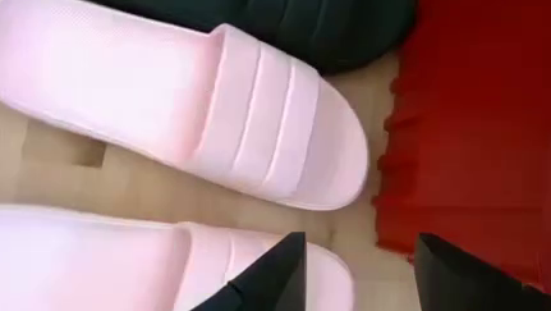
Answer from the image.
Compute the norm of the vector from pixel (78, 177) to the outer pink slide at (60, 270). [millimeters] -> The distance is about 60 mm.
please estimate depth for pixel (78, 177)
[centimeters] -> The camera is 28.8 cm from pixel (78, 177).
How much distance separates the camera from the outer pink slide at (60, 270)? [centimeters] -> That's 27.2 cm.
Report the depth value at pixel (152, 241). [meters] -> Close to 0.283 m.
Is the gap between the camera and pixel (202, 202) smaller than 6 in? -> no
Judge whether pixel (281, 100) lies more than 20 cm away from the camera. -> yes
